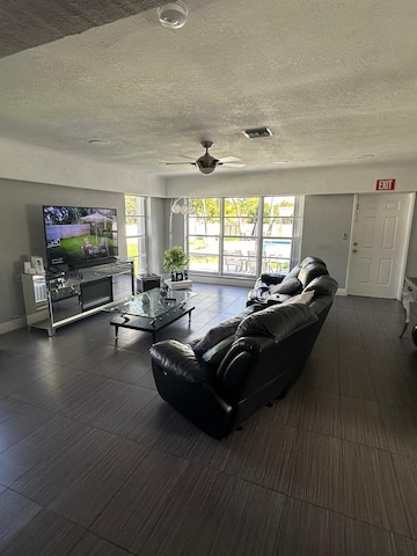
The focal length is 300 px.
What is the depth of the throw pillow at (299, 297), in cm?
273.8
